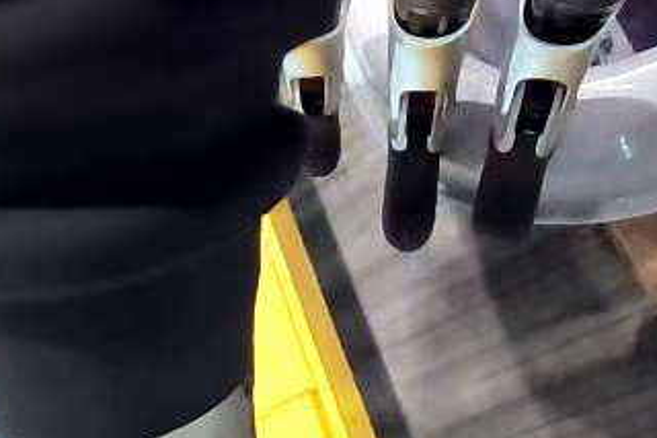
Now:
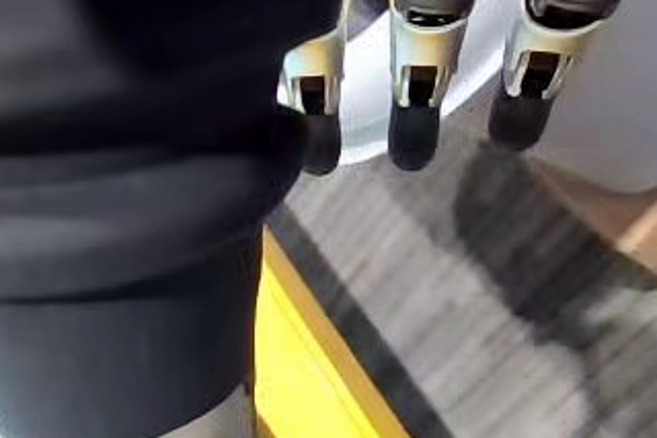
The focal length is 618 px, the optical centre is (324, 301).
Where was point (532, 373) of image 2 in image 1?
[483, 335]
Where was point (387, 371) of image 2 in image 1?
[340, 293]
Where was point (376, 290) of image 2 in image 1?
[349, 205]
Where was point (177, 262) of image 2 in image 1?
on the gripper
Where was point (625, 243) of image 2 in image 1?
[642, 263]
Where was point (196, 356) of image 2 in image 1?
on the gripper
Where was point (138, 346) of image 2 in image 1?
on the gripper
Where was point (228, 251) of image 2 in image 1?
on the gripper
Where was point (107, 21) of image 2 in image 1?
on the gripper
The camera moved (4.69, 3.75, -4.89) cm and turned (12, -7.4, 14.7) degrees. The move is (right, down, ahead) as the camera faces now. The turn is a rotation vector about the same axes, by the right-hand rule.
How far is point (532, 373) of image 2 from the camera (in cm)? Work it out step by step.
In image 1: (483, 335)
Lens distortion: small
With the camera's turn undone = (483, 335) rotated by (-12, 7.4, -14.7) degrees = (598, 415)
Parallax in x = 598 - 532 = 66 px
Pixels from centre = 598 - 324 = 274 px
Depth = (focal length * move right - pixels from centre * move ahead) / parallax = (618 * 4.69 - 274 * (-4.89)) / 66 = (2898.42 - (-1339.86)) / 66 = 4238.28 / 66 = 64.2 cm
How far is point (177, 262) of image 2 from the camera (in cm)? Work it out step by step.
In image 1: it moves with the camera, so can't triangulate
Depth by eye ~ 5.6 cm
